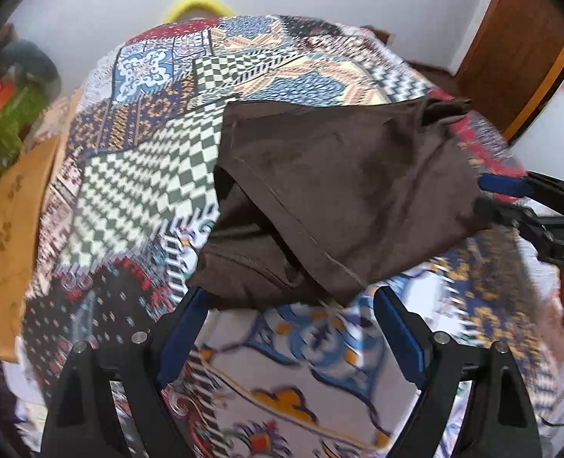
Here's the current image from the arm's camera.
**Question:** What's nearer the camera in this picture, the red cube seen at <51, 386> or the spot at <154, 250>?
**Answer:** not in the image

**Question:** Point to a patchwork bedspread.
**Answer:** <145, 172>

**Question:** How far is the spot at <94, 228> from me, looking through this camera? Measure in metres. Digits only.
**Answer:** 0.21

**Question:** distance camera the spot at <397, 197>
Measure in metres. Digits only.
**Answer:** 0.16

